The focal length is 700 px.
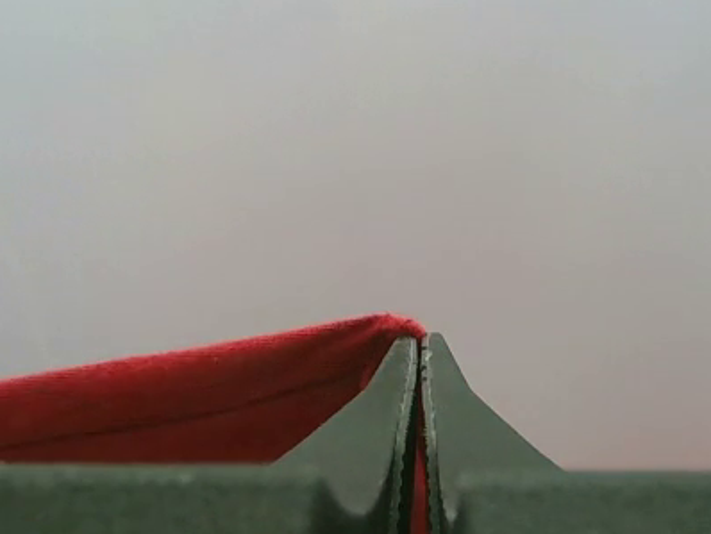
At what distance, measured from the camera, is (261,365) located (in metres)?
0.142

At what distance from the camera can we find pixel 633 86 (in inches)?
25.30

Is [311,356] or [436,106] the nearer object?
[311,356]

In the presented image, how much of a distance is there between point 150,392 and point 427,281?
2.040ft

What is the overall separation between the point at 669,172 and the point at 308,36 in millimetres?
378

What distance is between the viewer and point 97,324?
0.833 meters

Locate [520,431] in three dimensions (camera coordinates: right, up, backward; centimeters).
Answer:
(19.3, -19.1, -80.5)

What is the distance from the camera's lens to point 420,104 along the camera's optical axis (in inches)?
26.96

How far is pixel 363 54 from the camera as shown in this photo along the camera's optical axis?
678 millimetres

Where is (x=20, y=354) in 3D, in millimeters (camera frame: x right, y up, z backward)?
(-391, -103, -863)

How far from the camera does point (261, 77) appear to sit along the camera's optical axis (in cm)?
70.3

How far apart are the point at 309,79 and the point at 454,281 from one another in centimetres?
25.6

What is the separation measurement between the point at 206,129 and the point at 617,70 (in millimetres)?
411

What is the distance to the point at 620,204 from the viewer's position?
689mm

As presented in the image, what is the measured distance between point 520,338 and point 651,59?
12.50 inches

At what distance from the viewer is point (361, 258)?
75.6 cm

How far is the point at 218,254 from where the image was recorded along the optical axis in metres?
0.779

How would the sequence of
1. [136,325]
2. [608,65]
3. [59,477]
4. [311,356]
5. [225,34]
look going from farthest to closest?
[136,325] > [225,34] > [608,65] > [311,356] > [59,477]

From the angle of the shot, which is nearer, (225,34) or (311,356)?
(311,356)

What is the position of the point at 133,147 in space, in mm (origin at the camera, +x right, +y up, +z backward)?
(-229, 124, -751)

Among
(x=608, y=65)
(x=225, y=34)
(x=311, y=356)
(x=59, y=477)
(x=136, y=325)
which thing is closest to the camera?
(x=59, y=477)

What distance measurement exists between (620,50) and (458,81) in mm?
155

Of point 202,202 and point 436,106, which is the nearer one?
point 436,106
